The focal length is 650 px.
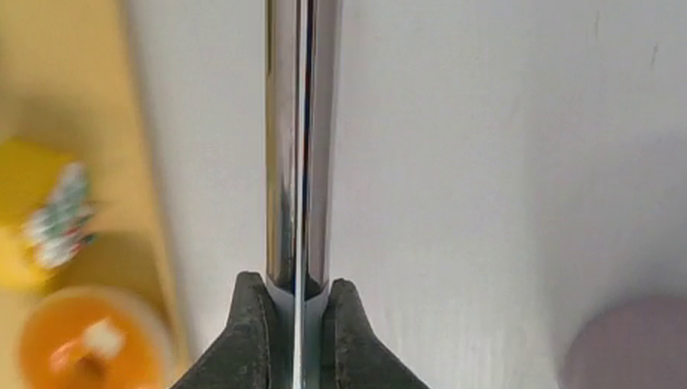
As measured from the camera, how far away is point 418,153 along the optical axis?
263 millimetres

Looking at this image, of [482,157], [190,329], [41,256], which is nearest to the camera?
[41,256]

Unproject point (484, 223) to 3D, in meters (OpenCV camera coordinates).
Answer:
(0.058, 0.012, 0.272)

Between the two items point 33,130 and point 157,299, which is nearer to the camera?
point 33,130

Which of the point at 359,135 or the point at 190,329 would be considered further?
the point at 190,329

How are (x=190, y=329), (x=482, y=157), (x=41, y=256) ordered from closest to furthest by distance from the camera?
(x=41, y=256) < (x=482, y=157) < (x=190, y=329)

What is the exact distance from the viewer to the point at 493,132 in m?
0.26

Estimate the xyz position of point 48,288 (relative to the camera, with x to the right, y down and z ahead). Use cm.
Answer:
(-13.2, 4.2, 28.1)

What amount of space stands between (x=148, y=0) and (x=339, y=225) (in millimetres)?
117

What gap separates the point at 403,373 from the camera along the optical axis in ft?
0.30

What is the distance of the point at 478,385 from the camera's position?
298 millimetres

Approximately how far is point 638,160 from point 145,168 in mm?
199

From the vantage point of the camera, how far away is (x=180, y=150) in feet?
0.86

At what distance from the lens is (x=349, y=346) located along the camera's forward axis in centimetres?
9.9

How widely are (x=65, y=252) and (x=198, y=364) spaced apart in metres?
0.18

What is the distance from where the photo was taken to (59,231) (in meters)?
0.24

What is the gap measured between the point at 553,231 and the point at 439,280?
0.169ft

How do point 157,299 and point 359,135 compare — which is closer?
point 359,135

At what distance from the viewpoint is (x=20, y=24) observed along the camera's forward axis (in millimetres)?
246

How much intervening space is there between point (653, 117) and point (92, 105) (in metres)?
0.22

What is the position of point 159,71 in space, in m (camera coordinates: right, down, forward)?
(-0.073, -0.049, 0.252)

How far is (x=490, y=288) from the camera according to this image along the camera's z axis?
0.28 m
